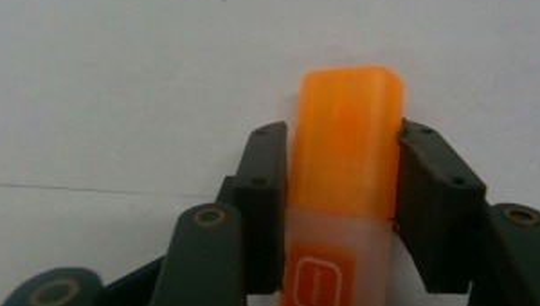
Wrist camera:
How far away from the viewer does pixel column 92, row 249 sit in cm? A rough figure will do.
About 12 centimetres
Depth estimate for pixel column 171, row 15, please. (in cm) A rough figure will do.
About 12 centimetres
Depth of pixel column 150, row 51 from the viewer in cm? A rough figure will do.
About 12 centimetres
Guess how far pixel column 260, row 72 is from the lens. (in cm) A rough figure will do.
About 12 centimetres
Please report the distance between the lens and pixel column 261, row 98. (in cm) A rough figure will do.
About 12 centimetres
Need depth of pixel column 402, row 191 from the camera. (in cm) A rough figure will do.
About 9 centimetres
